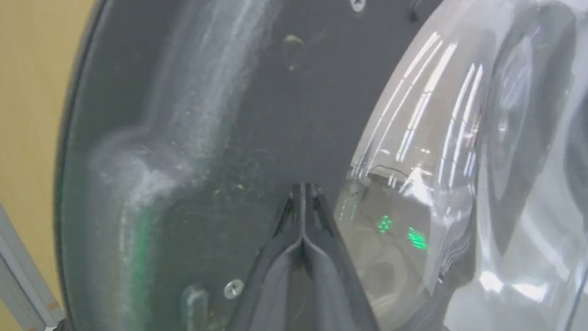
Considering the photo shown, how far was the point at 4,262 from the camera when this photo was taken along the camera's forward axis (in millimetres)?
510

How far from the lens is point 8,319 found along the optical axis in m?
0.533

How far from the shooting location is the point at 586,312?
39.3 cm

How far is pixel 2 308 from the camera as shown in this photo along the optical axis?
523 millimetres

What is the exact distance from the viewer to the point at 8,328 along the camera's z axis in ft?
1.757
